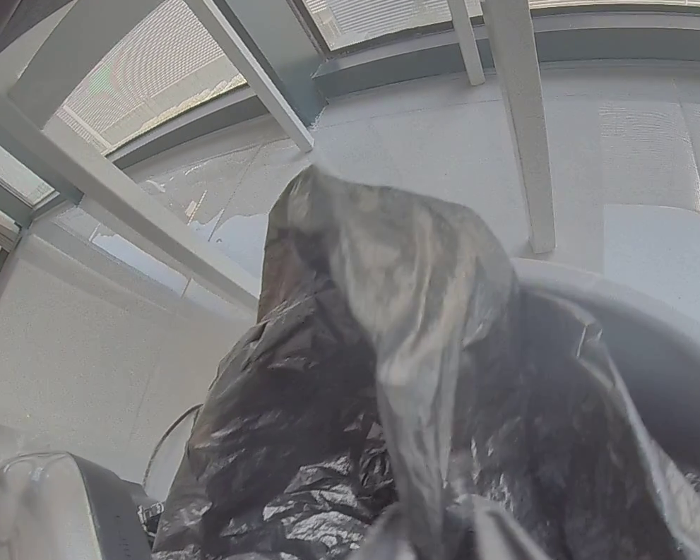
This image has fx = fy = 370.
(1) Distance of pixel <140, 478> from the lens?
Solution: 50.2 centimeters
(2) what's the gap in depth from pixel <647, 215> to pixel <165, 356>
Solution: 29.5 centimeters
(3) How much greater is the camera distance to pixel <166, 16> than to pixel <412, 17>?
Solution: 18.5 centimeters
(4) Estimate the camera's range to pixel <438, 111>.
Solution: 57.2 centimeters
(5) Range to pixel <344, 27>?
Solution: 68.0 centimeters
